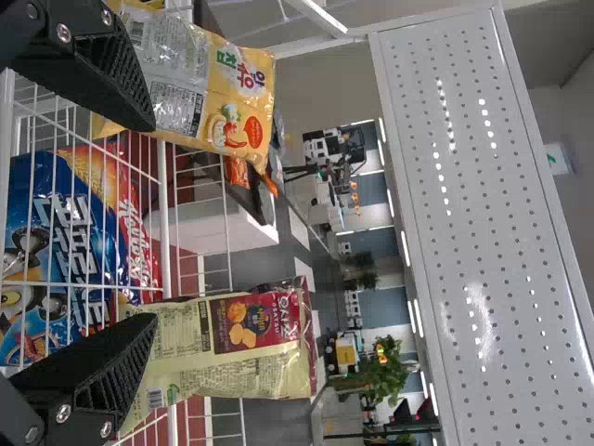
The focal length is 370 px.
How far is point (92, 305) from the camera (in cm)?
44.9
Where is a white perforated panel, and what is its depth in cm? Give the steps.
Pixel: (483, 223)
Opposite edges: (409, 248), (563, 219)
Span in the image = √((563 − 409)² + (248 − 219)²) = 157 px
Physical span ≈ 18.5 cm
Distance = focal length × physical span / span in the image = 370 × 18.5 / 157 = 43.6 cm
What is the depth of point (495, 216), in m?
0.445
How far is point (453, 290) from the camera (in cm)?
44.2
